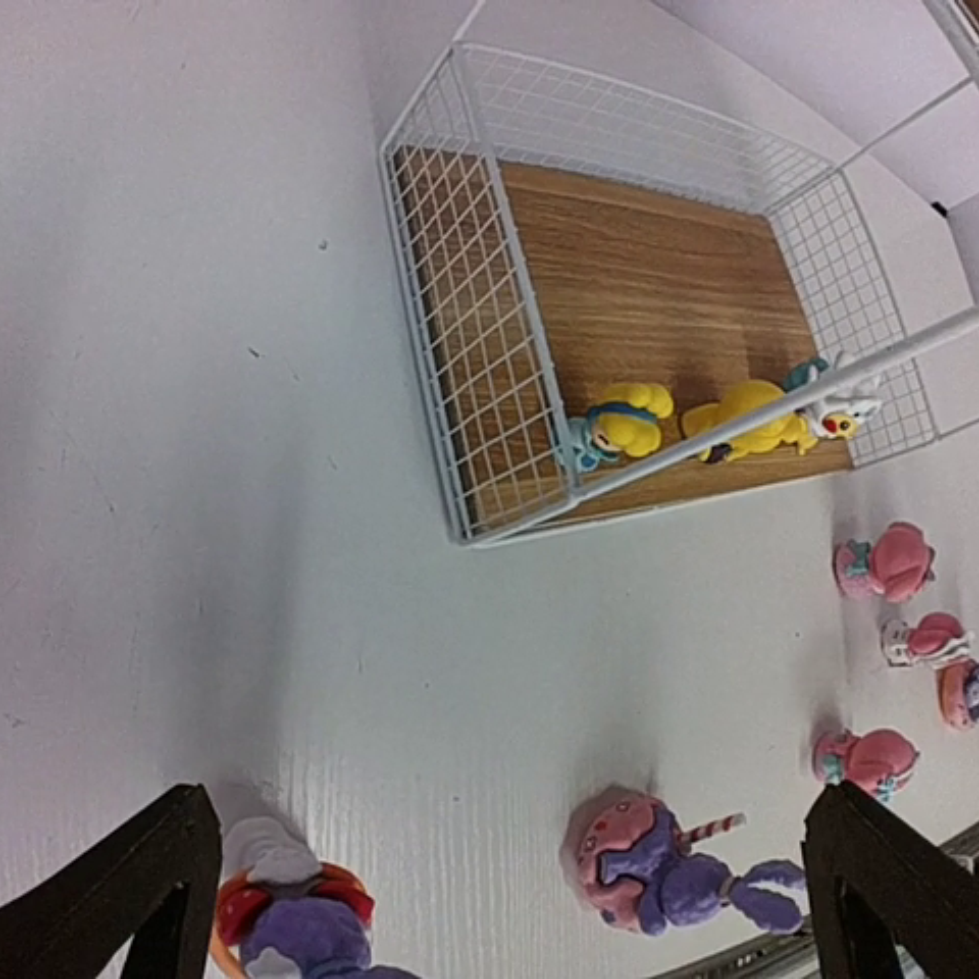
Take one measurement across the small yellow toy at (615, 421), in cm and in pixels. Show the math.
Physical size ≈ 2.6 cm
Endpoints: (607, 390), (624, 453)
Apparent size = √((624 - 607)² + (453 - 390)²) = 65 px
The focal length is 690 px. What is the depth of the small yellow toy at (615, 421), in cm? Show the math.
Depth = focal length × physical size / apparent size = 690 × 2.6 / 65 = 27.6 cm
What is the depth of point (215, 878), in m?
0.09
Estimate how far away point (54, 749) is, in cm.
18.3
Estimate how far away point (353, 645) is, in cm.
24.8
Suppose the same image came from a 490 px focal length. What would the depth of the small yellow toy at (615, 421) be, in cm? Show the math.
Depth = focal length × physical size / apparent size = 490 × 2.6 / 65 = 19.6 cm
